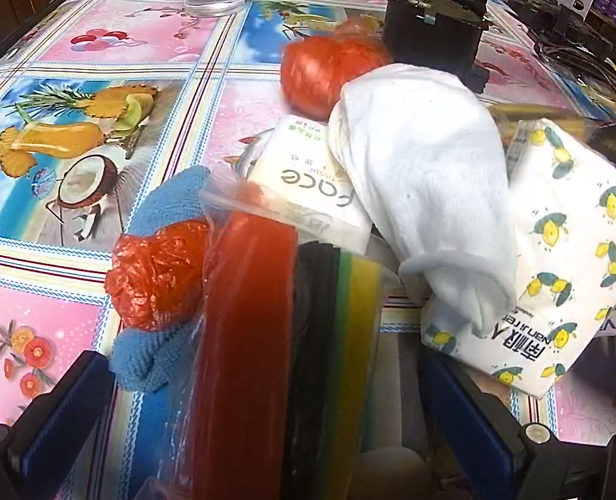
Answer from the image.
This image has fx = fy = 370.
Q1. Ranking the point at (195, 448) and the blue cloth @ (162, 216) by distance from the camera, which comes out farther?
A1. blue cloth @ (162, 216)

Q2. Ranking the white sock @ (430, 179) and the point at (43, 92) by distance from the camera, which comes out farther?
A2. point at (43, 92)

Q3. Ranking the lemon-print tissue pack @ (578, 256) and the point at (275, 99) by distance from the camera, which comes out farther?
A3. point at (275, 99)

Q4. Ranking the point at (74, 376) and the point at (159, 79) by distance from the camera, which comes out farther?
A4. point at (159, 79)

